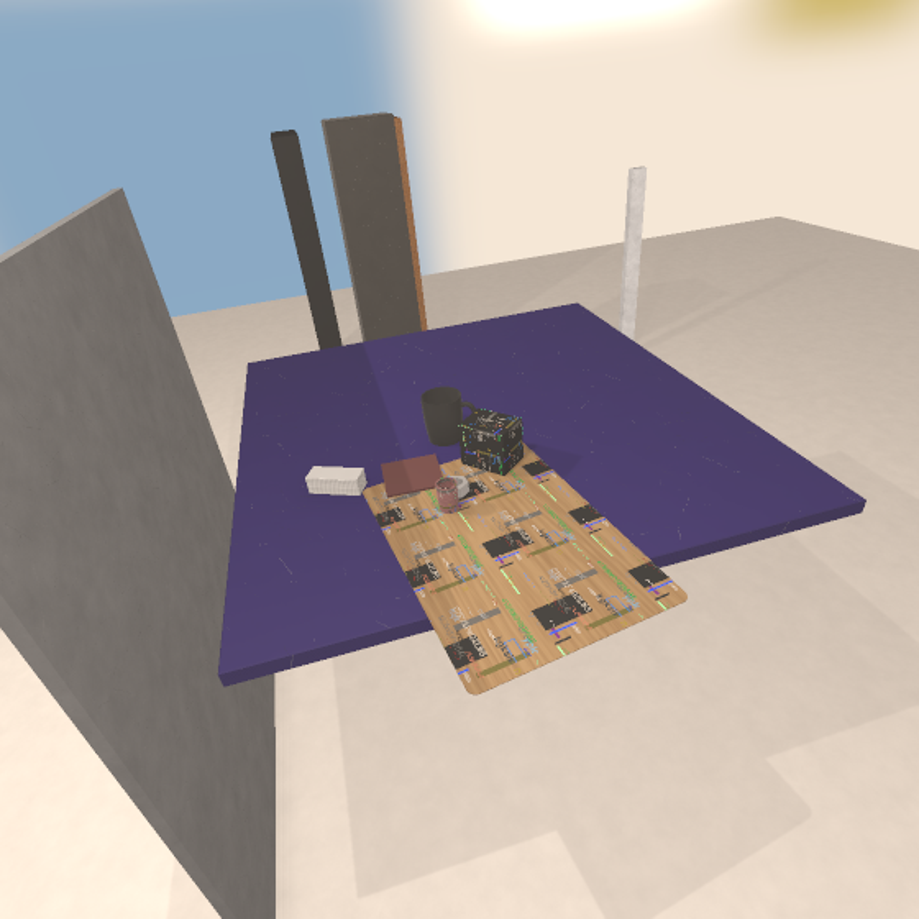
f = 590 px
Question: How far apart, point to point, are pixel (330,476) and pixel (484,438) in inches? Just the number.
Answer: 11.0

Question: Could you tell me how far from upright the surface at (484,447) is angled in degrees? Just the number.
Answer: 0

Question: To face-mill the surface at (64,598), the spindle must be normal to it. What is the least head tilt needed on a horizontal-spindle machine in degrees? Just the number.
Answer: 0

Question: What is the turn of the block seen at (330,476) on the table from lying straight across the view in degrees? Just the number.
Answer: 11

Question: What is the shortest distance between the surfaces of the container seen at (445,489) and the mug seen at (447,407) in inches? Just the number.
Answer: 6.9

